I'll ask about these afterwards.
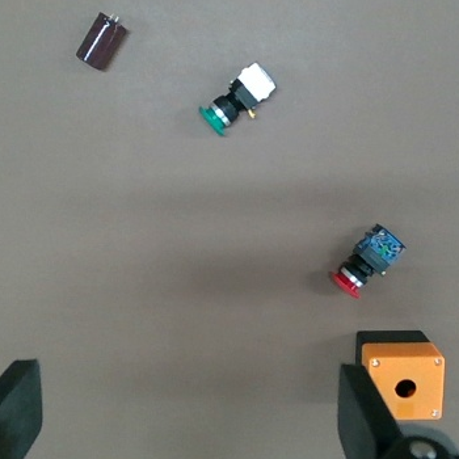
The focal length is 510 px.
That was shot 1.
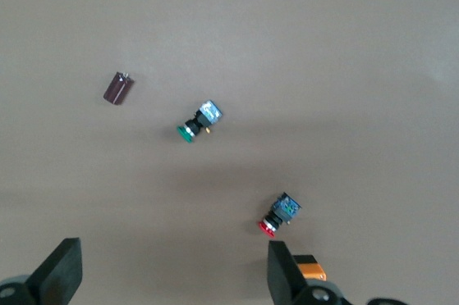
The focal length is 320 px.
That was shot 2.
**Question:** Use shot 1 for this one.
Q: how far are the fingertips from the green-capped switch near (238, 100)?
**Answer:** roughly 386 mm

